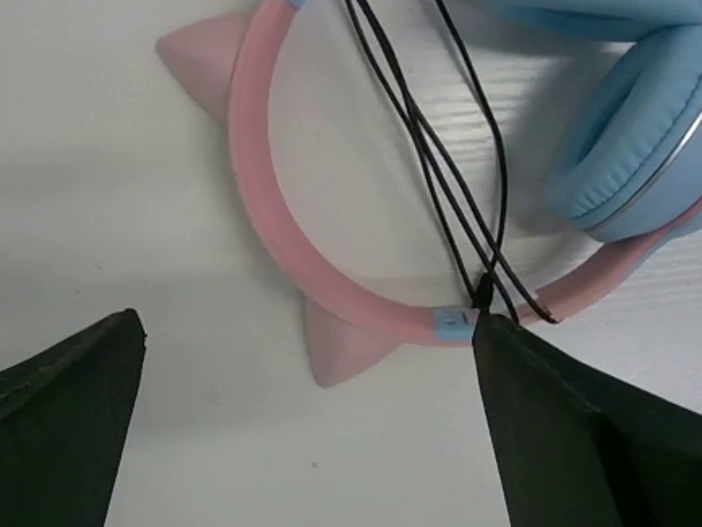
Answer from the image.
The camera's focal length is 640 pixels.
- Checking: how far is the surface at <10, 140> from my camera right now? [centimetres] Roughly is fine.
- 27 centimetres
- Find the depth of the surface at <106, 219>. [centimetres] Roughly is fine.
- 28 centimetres
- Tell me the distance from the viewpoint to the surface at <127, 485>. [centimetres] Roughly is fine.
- 30 centimetres
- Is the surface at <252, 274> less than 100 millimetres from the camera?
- no
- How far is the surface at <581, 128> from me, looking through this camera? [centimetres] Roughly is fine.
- 26 centimetres
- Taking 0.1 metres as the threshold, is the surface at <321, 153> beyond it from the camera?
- yes
